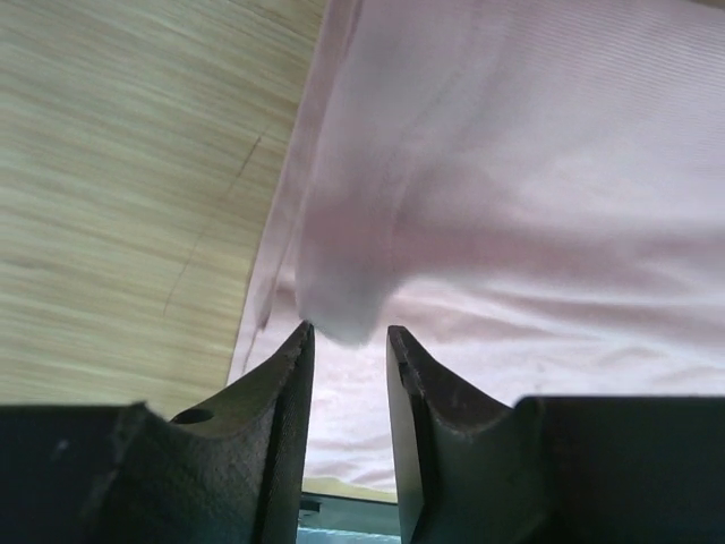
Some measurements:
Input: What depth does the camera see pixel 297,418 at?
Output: 101 mm
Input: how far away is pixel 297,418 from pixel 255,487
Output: 41 mm
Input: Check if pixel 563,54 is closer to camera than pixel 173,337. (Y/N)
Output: Y
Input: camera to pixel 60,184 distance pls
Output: 133 mm
